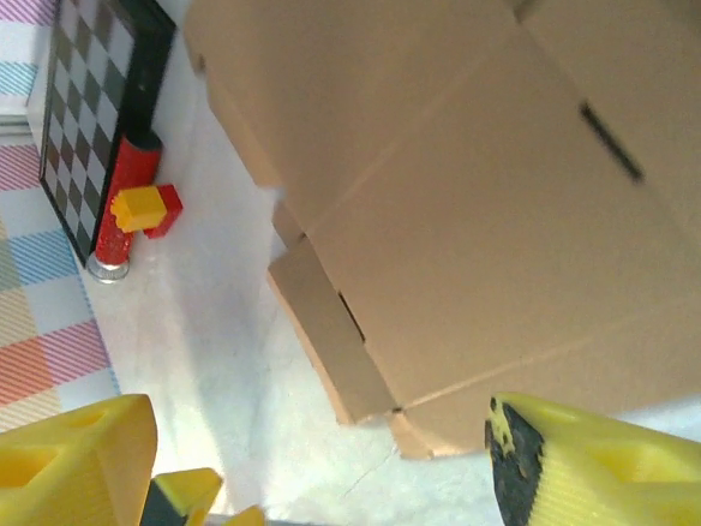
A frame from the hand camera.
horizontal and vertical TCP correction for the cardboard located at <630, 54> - Right by 12.7 cm, up by 5.6 cm
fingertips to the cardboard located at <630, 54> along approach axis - 13.6 cm
